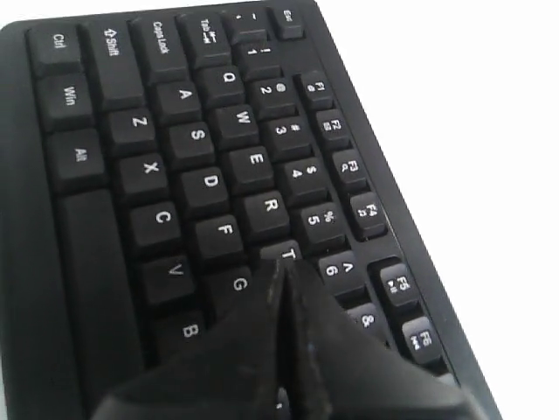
How far away along the pointing direction is the keyboard seen at column 185, row 146 from the gripper fingertips (centimetres)? A rough figure will do. Tell me briefly.
It's 5 centimeters.
How far should you strafe to line up with the keyboard seen at column 185, row 146 (centimetres)? A rough figure will do. Tell me briefly.
Looks like 4 centimeters left.
What's the gripper-frame vertical offset between the gripper's line and the keyboard seen at column 185, row 146 (centimetres)? A rough figure will do. Tell me briefly.
I'd say 3 centimeters up.
